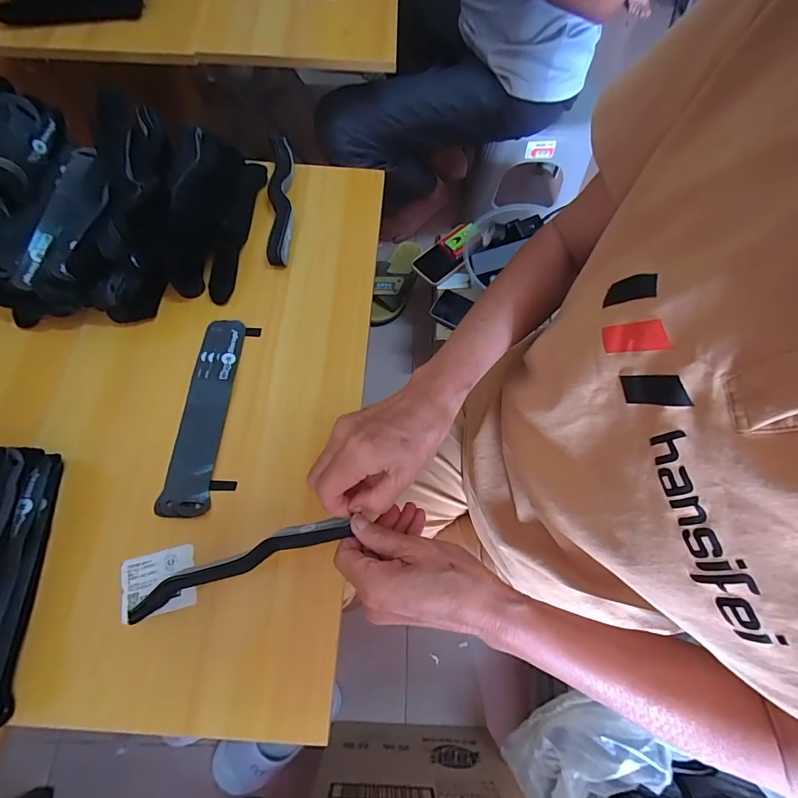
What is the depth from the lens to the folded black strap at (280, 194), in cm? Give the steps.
Opposite edges: (281, 136), (279, 268)
Physical size parallel to the image plane ≈ 15.5 cm
Apparent size = √((281 − 279)² + (268 − 136)²) = 132 px
Focal length ≈ 400 px
Distance from the camera = focal length × physical size / apparent size = 400 × 15.5 / 132 = 47.0 cm
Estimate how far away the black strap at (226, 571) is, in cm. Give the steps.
Opposite edges: (129, 611), (349, 521)
Physical size parallel to the image plane ≈ 18.0 cm
Apparent size = √((349 − 129)² + (611 − 521)²) = 238 px
Distance from the camera = focal length × physical size / apparent size = 400 × 18.0 / 238 = 30.3 cm
